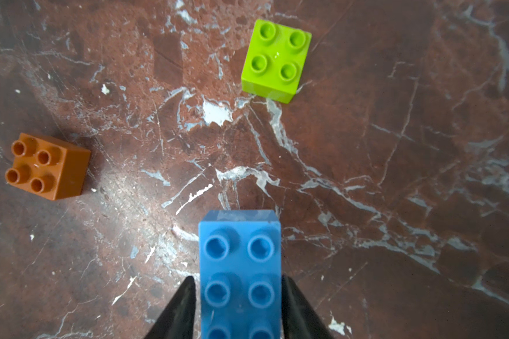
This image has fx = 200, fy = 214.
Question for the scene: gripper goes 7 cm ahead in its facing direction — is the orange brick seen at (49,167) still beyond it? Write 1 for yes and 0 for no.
0
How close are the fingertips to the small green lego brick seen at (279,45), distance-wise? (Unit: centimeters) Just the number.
11.9
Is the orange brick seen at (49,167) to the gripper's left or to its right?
left
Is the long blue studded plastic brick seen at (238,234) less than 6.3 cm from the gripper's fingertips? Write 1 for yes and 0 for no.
1
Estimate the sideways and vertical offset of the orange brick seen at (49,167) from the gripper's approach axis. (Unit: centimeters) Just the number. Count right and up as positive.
(-11.6, 3.7)
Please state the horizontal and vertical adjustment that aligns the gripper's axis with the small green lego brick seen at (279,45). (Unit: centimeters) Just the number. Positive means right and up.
(2.2, 9.8)
